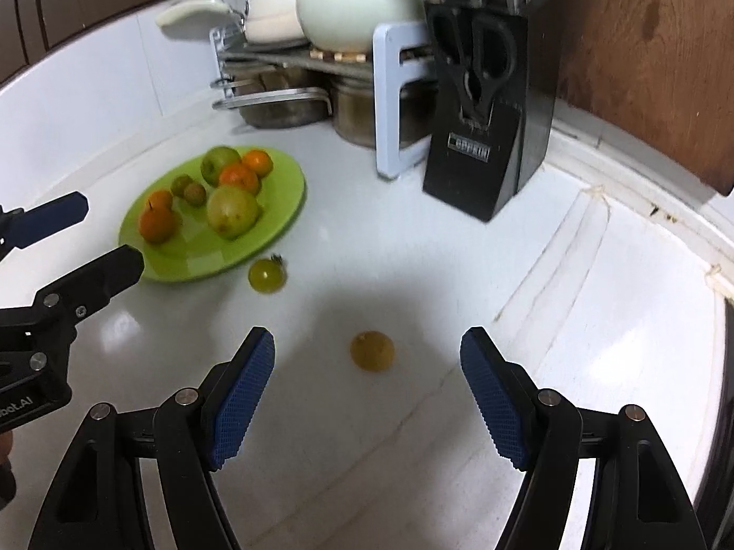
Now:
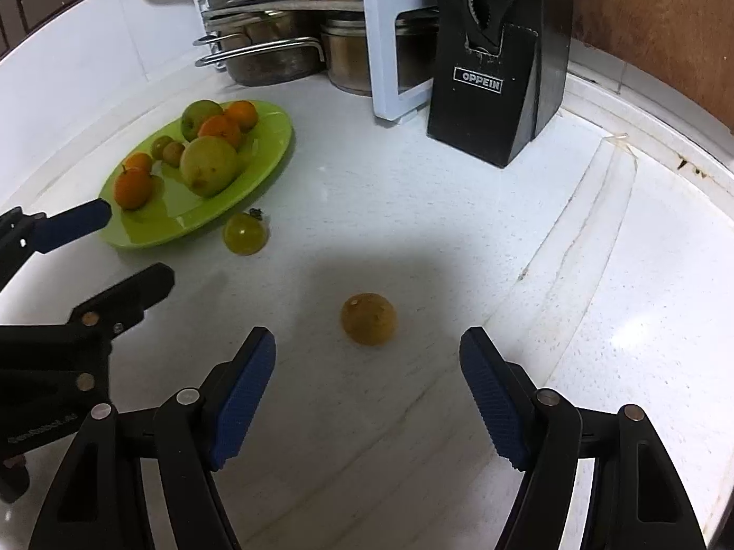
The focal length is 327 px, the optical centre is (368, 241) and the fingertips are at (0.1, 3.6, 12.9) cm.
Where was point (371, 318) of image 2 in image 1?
[375, 350]
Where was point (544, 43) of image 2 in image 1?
[530, 109]
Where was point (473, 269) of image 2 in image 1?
[456, 310]
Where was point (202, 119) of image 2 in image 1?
[222, 165]
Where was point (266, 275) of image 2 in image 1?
[284, 311]
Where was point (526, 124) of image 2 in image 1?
[510, 184]
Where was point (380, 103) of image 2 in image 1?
[383, 162]
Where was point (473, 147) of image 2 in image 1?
[462, 203]
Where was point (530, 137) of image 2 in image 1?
[512, 193]
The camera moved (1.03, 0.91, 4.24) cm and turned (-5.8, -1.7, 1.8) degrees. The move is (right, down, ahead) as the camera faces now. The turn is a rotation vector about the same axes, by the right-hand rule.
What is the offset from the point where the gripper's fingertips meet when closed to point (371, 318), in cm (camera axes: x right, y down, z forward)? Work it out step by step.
Same point in image 1: (375, 350)
Lens distortion: small
Without the rotation = (375, 350) rotated by (5.8, 1.7, -1.8) degrees = (387, 314)
Shift in x = 387 - 371 = 16 px
Pixels from centre = 387 - 368 = 19 px
Depth = (focal length × move right - pixels from centre × move ahead) / shift = (327 × 1.03 - 19 × 4.24) / 16 = (336.81 - 80.56) / 16 = 256.25 / 16 = 16.0 cm
Right of the camera = (x - centre x) × depth / focal length = (371 - 368) × 16.0 / 327 = 0.1 cm
Down from the camera = (y - centre y) × depth / focal length = (318 - 241) × 16.0 / 327 = 3.8 cm
Offset = (right, down, depth) - fingertips = (0.1, 3.8, 16.0) - (0.1, 3.6, 12.9) = (0.0, 0.2, 3.1) cm
Would the fingertips close on that exact spot? no
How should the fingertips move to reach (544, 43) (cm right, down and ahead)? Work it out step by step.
Same point in image 1: (530, 109)
Lens distortion: too large to triangulate
Depth by eye ≈ 17.7 cm
Right of the camera ≈ 12.7 cm
Down from the camera ≈ -14.3 cm
Offset = (right, down, depth) - fingertips = (12.7, -14.3, 17.7) - (0.1, 3.6, 12.9) = (12.6, -17.9, 4.8) cm
Would the fingertips close on that exact spot? no
